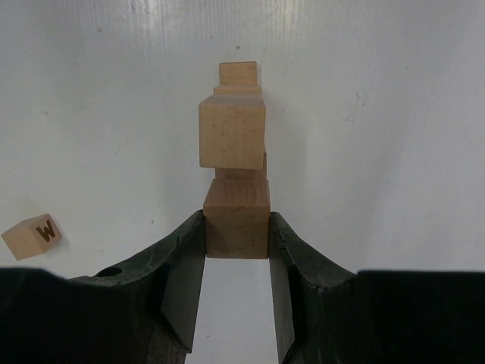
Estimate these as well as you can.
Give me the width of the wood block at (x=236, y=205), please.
0.029 m
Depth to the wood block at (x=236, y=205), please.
0.133 m
